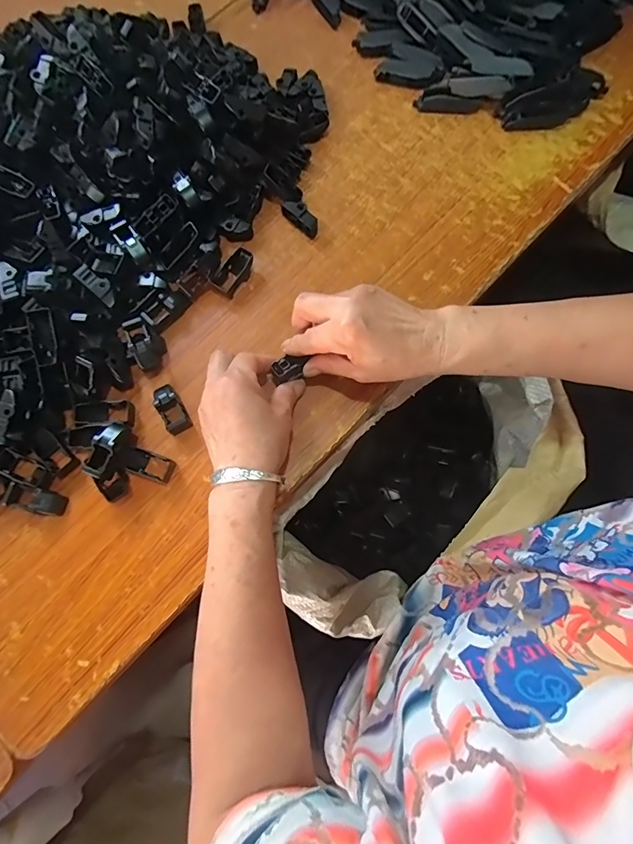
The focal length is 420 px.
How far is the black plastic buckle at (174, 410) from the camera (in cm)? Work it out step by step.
Edges: (159, 387), (182, 432)
True size ≈ 4.9 cm
Size in pixels = √((182 − 159)² + (432 − 387)²) = 51 px
Distance from the camera = focal length × true size ÷ size in pixels = 420 × 4.9 ÷ 51 = 40.4 cm
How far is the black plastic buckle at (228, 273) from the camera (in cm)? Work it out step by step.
Edges: (251, 253), (217, 292)
True size ≈ 5.4 cm
Size in pixels = √((251 − 217)² + (292 − 253)²) = 52 px
Distance from the camera = focal length × true size ÷ size in pixels = 420 × 5.4 ÷ 52 = 43.6 cm
